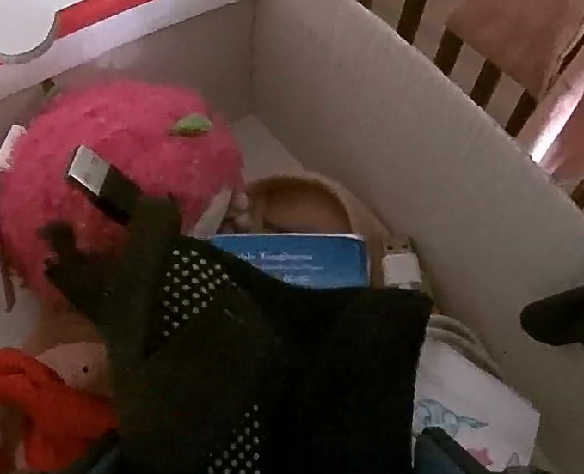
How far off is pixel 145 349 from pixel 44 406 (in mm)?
61

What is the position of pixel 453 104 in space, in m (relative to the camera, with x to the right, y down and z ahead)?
(0.053, -0.045, 0.207)

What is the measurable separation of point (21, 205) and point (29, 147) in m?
0.021

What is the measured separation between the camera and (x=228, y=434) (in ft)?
0.438

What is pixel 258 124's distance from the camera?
328 mm

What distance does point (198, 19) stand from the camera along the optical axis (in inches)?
10.39

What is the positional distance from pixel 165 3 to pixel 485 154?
5.48 inches

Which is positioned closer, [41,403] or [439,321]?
[41,403]

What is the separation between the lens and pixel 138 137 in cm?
20.8

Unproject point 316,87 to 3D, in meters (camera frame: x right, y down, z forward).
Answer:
(0.010, -0.064, 0.271)

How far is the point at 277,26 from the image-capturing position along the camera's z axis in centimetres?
27.1

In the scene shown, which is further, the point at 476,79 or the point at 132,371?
the point at 476,79

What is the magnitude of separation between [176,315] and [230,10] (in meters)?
0.175

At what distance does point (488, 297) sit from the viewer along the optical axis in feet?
0.773

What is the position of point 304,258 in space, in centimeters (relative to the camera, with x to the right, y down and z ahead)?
(0.4, 0.6, 20.0)

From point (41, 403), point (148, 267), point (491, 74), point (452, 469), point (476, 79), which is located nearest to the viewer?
point (452, 469)

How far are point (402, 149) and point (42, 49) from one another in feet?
0.467

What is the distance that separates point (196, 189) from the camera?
0.708 feet

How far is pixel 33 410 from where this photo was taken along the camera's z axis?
0.566 feet

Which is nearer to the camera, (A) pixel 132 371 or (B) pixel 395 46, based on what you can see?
(A) pixel 132 371

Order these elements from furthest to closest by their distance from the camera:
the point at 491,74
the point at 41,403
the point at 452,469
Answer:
the point at 491,74
the point at 41,403
the point at 452,469

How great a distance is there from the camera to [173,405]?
0.132m

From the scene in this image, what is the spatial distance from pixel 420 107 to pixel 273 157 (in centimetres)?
11.0
